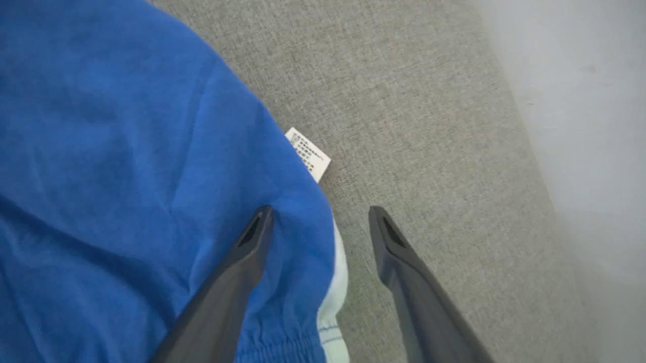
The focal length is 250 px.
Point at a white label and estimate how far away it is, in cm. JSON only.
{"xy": [308, 154], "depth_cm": 12.9}
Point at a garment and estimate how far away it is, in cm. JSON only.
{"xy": [126, 177], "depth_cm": 9.8}
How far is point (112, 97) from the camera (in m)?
0.095
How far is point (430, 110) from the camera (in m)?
0.158
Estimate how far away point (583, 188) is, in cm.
24.4
